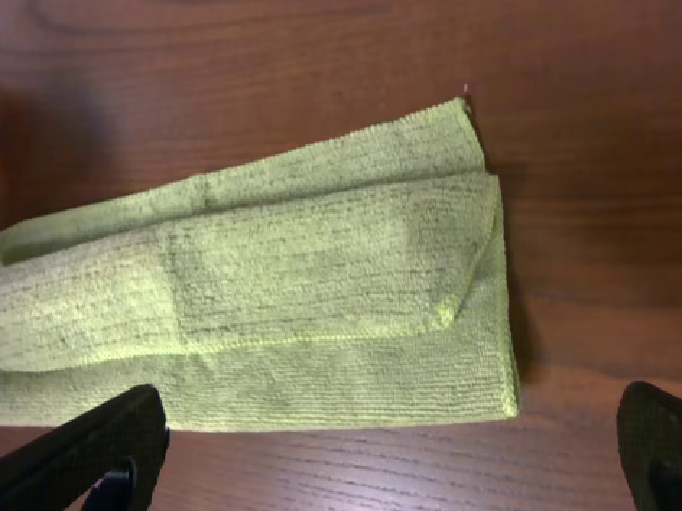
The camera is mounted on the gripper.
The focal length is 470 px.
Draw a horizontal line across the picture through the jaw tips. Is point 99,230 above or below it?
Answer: Above
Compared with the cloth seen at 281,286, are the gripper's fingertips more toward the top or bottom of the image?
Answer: Bottom
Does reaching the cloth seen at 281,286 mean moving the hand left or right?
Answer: Left
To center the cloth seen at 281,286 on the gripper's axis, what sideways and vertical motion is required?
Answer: 4.6 cm left, 2.8 cm down
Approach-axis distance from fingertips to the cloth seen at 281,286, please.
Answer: 10.7 cm
